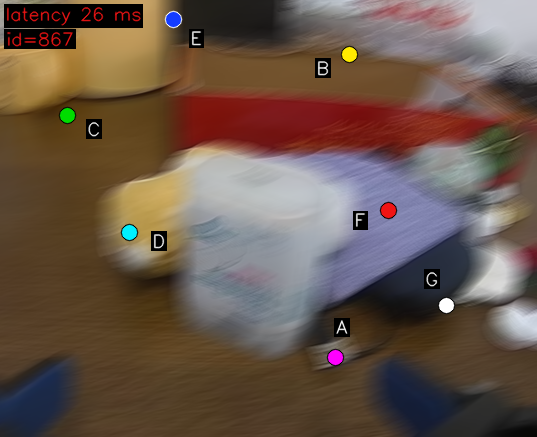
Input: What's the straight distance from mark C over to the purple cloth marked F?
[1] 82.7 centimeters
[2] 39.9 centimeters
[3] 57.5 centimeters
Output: 2
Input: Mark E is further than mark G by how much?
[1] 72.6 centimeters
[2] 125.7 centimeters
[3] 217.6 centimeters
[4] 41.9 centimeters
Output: 4
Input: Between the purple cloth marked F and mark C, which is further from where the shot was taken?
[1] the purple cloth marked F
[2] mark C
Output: 2
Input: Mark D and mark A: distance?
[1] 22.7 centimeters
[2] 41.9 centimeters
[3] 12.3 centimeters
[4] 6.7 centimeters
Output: 3
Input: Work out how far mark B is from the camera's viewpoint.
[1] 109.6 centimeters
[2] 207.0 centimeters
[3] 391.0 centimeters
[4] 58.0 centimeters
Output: 4
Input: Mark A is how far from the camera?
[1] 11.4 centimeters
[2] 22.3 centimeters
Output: 2
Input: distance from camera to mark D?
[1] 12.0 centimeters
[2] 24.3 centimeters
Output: 2
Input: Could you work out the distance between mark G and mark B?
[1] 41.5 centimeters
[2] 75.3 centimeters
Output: 1
